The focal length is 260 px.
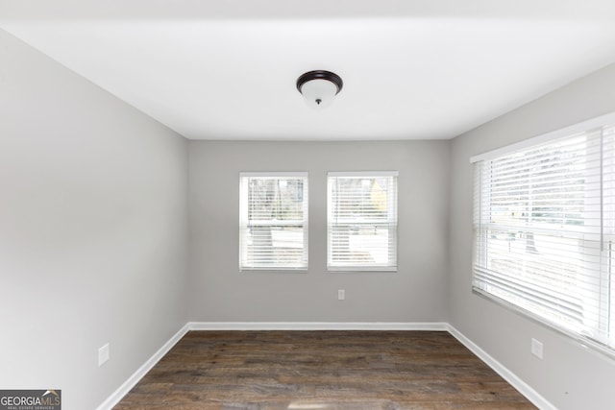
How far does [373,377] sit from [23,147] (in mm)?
2982

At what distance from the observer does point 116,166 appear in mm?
2076

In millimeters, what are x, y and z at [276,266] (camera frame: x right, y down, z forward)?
(-401, 789, 3371)

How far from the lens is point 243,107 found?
87.4 inches

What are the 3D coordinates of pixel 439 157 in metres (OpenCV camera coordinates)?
(1.66, -0.59, 3.30)

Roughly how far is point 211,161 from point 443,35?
2795 millimetres

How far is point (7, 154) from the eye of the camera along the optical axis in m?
1.34

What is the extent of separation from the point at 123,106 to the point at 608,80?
3.37 metres

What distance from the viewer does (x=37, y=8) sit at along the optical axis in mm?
1125

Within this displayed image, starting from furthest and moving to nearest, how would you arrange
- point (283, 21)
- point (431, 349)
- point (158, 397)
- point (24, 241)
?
1. point (431, 349)
2. point (158, 397)
3. point (24, 241)
4. point (283, 21)

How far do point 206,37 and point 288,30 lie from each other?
1.37ft

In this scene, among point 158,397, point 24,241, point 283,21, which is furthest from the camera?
point 158,397

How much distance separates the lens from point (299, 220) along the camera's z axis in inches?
133

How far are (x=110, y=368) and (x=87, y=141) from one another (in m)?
1.71

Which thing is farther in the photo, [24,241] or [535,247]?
[535,247]

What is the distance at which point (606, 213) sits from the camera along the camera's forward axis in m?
1.62

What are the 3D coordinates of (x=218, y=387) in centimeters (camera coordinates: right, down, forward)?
(-76, 156, 224)

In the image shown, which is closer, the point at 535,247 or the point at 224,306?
the point at 535,247

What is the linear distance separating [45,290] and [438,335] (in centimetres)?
368

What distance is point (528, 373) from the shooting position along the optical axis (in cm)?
213

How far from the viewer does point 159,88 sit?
6.25ft

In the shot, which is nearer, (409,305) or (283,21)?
(283,21)

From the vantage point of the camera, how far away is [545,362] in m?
1.98
